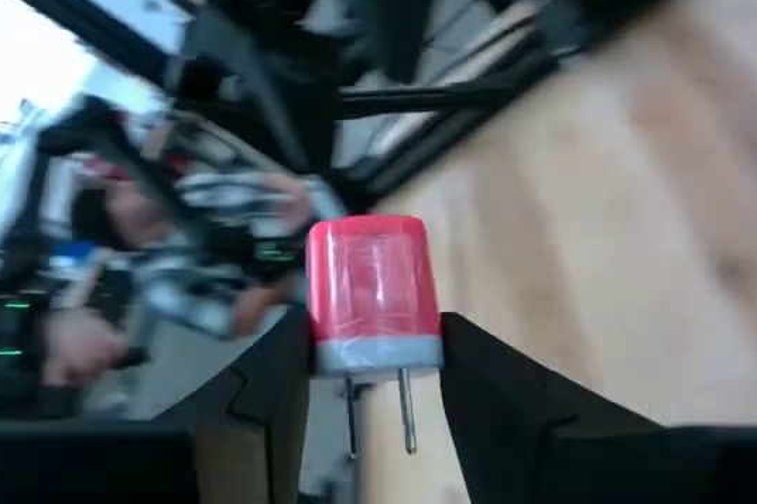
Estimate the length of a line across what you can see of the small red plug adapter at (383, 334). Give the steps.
Real span ≈ 2.6 cm
Endpoints: (315, 340), (439, 330)
Apparent span = sqrt((439 - 315)^2 + (340 - 330)^2) = 124 px
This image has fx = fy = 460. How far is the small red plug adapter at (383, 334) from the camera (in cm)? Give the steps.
Distance from the camera = focal length * real span / apparent span = 460 * 2.6 / 124 = 9.6 cm
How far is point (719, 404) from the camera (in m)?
0.250
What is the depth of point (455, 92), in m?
0.514
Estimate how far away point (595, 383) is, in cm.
30.8
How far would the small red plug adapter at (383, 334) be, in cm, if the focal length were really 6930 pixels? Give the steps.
Distance from the camera = focal length * real span / apparent span = 6930 * 2.6 / 124 = 145.3 cm
